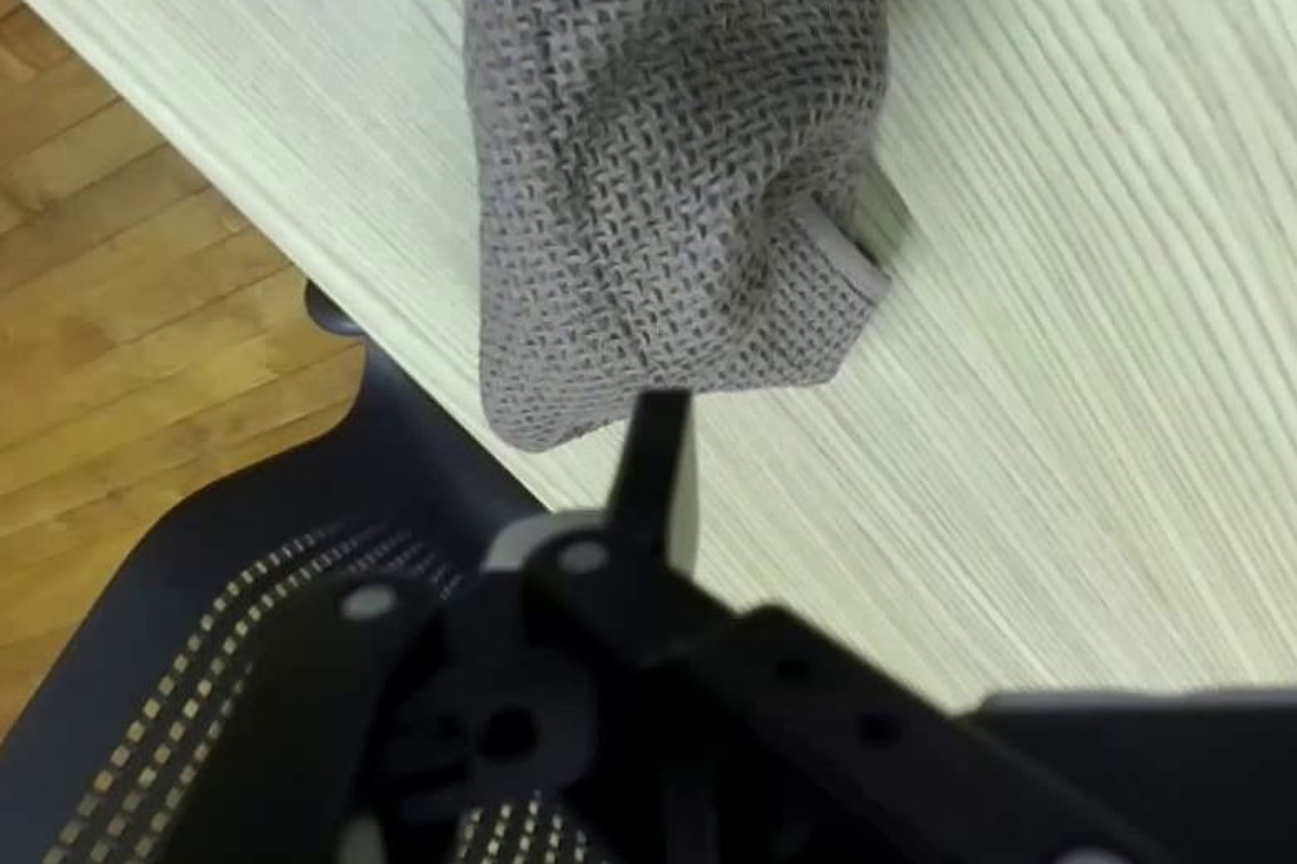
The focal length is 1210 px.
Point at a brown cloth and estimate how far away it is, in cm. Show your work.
Location: (682, 78)
Edge pixels: (465, 86), (887, 22)
Apparent size = √((887 − 465)² + (86 − 22)²) = 427 px
Physical size ≈ 8.8 cm
Distance from the camera = focal length × physical size ÷ apparent size = 1210 × 8.8 ÷ 427 = 24.9 cm
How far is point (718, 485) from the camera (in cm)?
40.6
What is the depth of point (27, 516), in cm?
165.4
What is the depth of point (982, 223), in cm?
33.4
